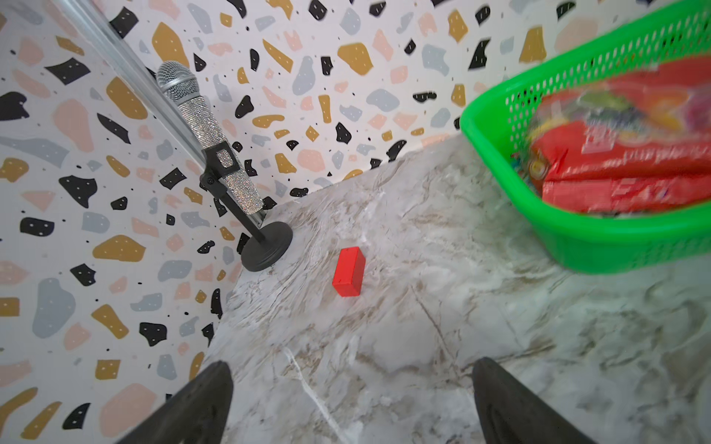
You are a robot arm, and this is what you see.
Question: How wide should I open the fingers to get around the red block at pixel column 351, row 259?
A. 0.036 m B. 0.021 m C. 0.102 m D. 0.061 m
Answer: A

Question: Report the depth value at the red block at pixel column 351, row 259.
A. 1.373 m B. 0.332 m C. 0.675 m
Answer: B

